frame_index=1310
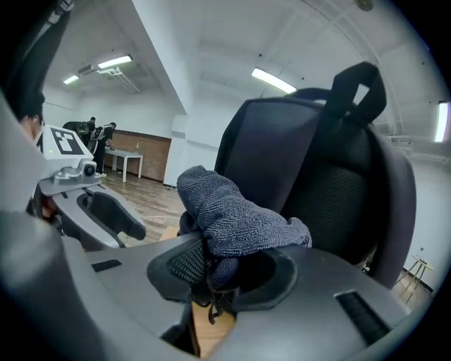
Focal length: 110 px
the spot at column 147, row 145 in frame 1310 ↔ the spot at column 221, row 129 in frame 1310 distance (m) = 2.33
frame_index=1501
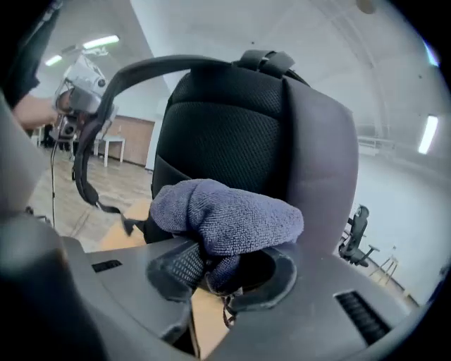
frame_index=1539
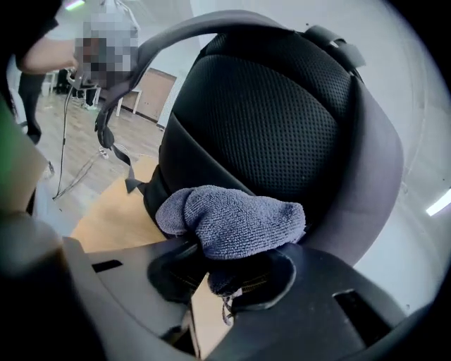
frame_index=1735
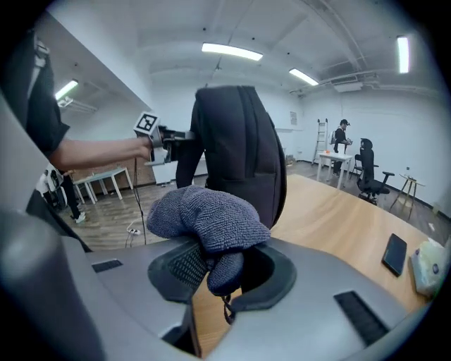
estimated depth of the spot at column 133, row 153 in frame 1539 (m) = 1.35
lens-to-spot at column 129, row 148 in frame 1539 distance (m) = 1.36
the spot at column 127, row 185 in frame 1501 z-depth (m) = 1.68
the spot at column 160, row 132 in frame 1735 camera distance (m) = 0.27
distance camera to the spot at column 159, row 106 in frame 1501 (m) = 2.23
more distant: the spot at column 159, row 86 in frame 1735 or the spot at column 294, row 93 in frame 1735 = spot at column 294, row 93 in frame 1735
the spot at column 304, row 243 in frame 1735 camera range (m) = 0.23
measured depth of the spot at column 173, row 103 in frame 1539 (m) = 2.29
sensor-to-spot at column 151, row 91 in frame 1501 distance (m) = 2.14
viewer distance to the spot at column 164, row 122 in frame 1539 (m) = 2.54
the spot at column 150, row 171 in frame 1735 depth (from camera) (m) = 2.89
